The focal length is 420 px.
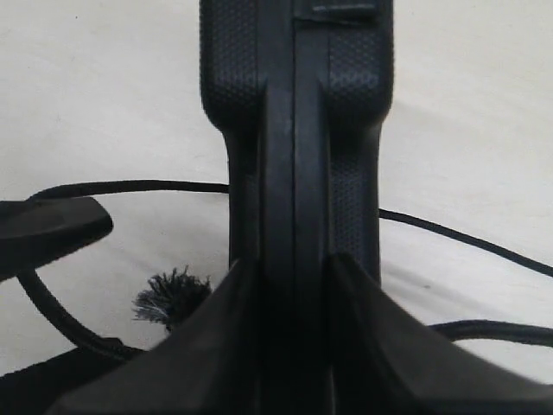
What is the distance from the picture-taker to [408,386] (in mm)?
56

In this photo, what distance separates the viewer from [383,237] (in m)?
0.314

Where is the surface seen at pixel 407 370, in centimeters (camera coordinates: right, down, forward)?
(1.9, 2.6, 6.2)

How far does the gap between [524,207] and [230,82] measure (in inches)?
10.94

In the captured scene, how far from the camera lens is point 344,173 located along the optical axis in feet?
0.440

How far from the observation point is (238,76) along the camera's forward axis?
11.6cm

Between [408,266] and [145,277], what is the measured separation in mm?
194

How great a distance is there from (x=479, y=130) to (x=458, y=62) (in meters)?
0.052

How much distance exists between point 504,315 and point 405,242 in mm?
86

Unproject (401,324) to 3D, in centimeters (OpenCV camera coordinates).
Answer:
(2.3, 2.5, 7.9)

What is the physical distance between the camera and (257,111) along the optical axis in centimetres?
11.8

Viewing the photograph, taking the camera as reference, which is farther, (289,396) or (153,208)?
(153,208)

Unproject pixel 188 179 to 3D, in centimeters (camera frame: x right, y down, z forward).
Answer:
(-6.5, -0.7, 32.1)

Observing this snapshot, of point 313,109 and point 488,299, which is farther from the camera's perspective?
point 488,299

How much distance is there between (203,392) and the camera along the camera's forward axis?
56 millimetres

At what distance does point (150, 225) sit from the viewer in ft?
1.049

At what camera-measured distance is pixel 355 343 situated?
0.086 meters

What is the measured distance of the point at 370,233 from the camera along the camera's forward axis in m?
0.135

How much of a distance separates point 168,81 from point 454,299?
265 mm

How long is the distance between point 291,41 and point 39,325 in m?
0.305

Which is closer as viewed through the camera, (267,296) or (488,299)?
(267,296)
